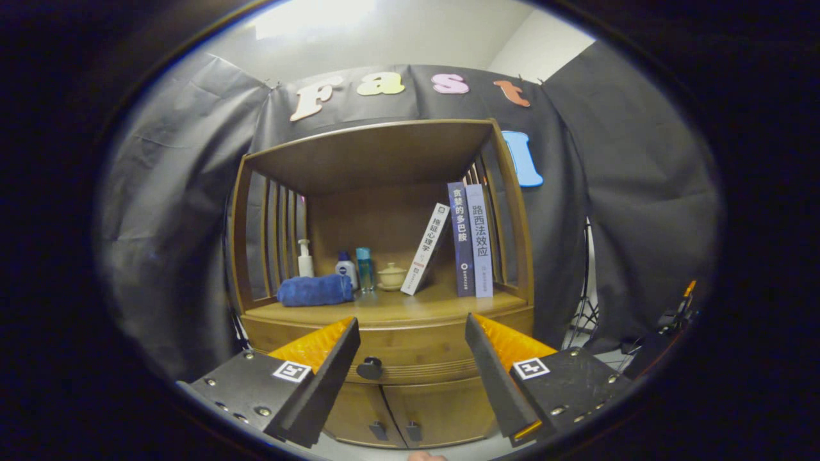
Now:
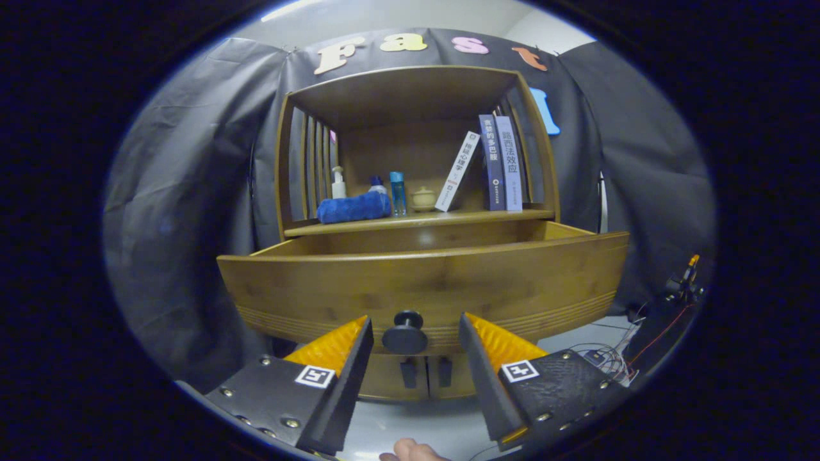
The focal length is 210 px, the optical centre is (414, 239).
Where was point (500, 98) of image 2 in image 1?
[474, 155]
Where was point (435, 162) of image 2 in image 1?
[406, 233]
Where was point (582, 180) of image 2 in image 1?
[566, 234]
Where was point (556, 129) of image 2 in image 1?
[539, 179]
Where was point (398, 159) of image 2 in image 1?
[367, 228]
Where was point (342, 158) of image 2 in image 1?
[310, 226]
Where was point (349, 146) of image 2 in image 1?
[318, 212]
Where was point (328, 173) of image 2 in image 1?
[294, 245]
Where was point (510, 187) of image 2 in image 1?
[479, 272]
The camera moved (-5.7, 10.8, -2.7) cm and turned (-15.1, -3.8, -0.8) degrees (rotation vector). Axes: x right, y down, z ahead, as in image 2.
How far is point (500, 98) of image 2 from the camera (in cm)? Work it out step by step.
In image 1: (474, 155)
Lens distortion: too large to triangulate
Depth: about 45.2 cm
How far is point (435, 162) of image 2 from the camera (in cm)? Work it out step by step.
In image 1: (406, 233)
Lens distortion: too large to triangulate
Depth: about 71.4 cm
